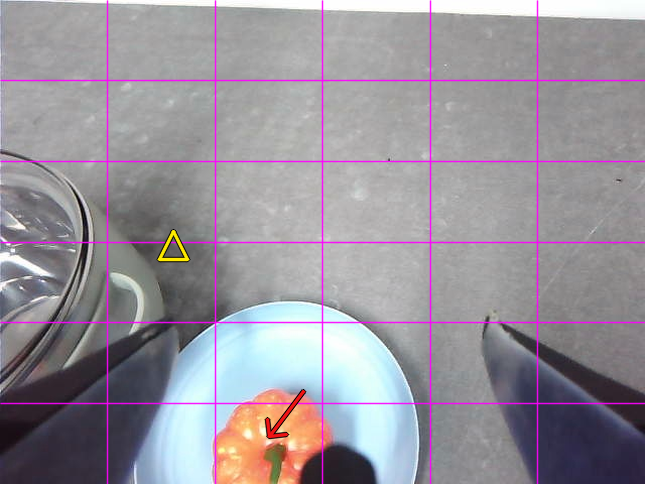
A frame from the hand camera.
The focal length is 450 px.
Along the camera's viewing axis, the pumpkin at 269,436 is 28 cm out.
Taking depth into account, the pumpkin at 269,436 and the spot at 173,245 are 23 cm apart.
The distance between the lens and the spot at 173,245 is 45 cm.
